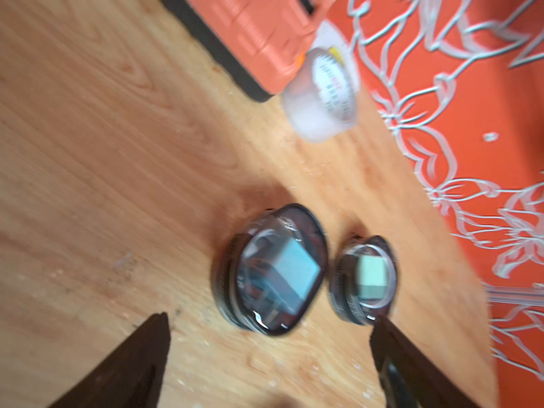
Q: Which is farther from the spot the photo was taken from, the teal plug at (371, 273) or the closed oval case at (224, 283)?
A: the teal plug
